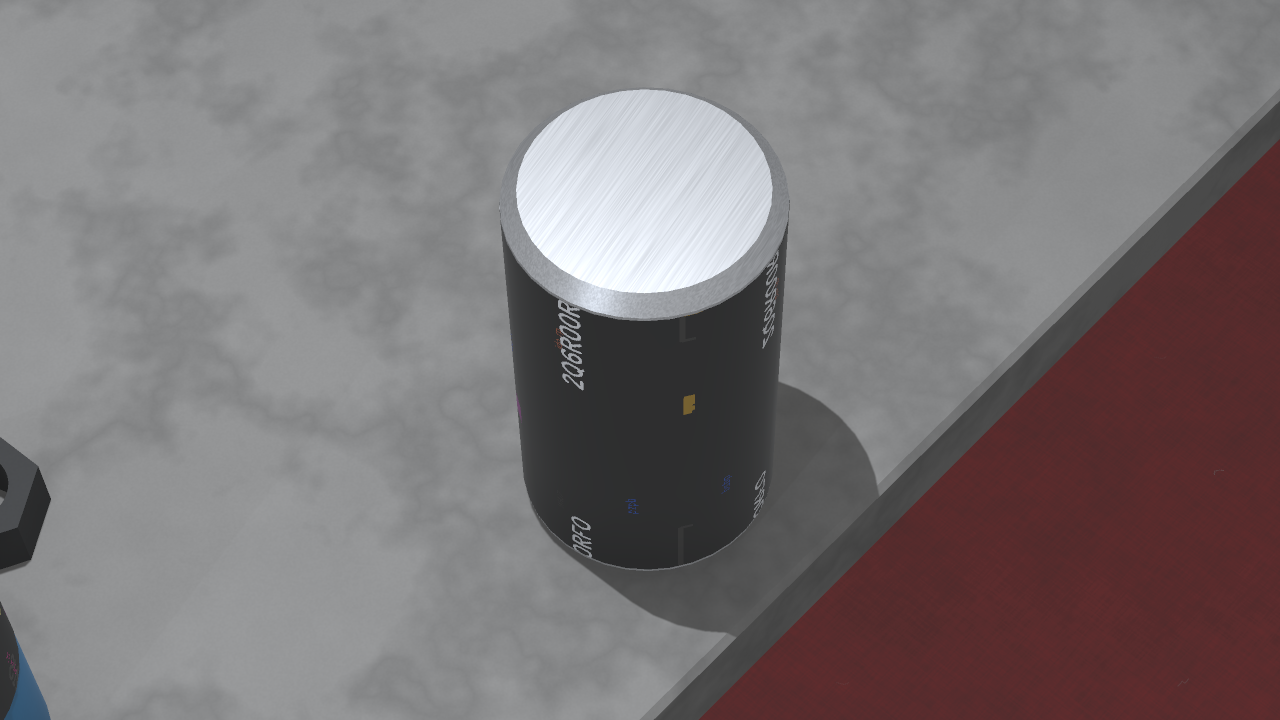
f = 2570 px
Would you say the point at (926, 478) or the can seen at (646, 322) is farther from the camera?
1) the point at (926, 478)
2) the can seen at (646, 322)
1
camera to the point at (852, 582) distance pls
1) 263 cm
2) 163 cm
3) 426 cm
2
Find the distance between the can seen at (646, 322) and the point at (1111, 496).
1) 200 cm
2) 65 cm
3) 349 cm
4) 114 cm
4
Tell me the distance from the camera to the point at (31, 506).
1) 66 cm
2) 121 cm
1
